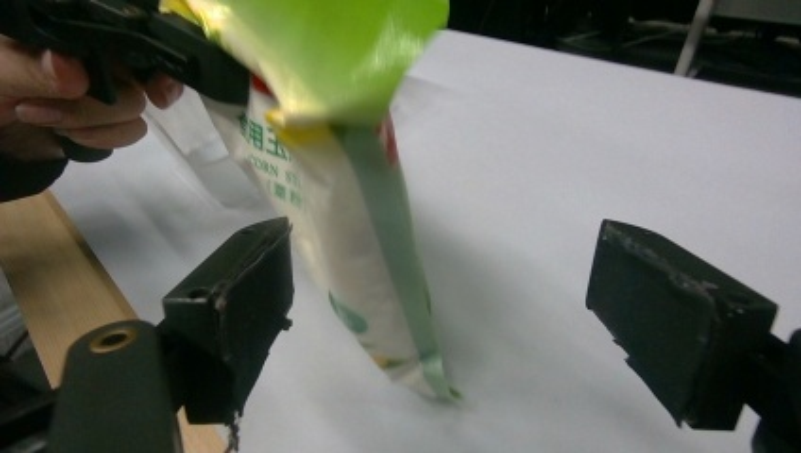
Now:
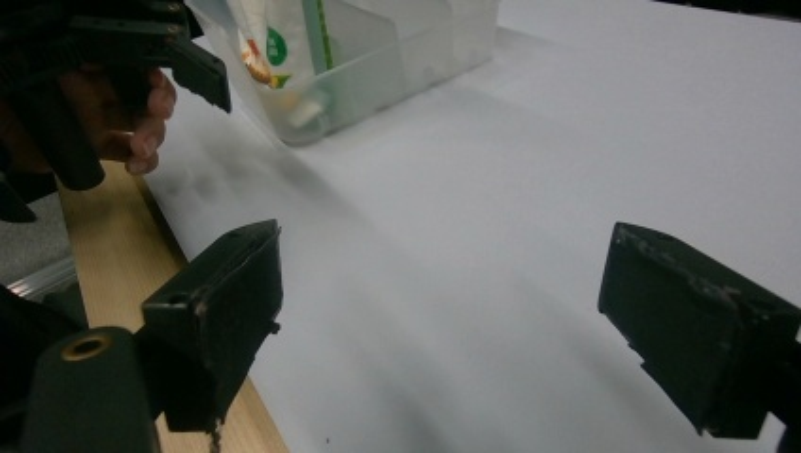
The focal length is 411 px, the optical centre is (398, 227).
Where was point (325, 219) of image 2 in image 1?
hidden
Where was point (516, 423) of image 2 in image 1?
[412, 422]
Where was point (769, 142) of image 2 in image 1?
[602, 175]
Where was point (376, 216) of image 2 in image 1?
[304, 265]
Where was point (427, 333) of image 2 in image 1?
[347, 361]
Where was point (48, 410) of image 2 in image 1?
on the gripper
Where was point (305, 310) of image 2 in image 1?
hidden
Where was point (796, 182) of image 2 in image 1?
[616, 208]
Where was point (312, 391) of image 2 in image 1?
[259, 420]
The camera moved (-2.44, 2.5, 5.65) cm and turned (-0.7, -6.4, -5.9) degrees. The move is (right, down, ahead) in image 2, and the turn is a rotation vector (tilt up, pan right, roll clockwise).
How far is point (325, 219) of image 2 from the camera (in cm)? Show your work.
Same point in image 1: hidden, so can't triangulate
Depth ≈ 25.5 cm
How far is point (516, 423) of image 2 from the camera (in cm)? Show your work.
Same point in image 1: (412, 422)
Lens distortion: small
With the camera's turn undone = (412, 422) rotated by (0.7, 6.4, 5.9) degrees = (438, 420)
Parallax in x = 438 − 516 = -78 px
Pixels from centre = 438 − 398 = 40 px
Depth = (focal length × move right − pixels from centre × move ahead) / parallax = (411 × (-2.44) − 40 × 5.65) / (-78) = (-1002.84 − 226) / (-78) = -1228.84 / (-78) = 15.8 cm
